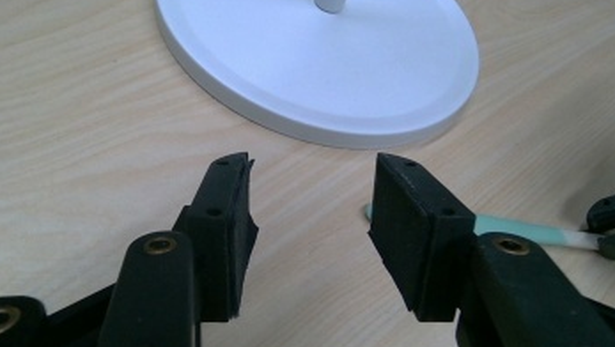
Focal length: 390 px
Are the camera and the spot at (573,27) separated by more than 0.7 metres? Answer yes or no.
No

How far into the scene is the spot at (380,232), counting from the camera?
11 centimetres

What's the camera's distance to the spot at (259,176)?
18 centimetres

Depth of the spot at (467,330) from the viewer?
8 centimetres

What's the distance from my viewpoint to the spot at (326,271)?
16 centimetres

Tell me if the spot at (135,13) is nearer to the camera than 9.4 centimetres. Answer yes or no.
No

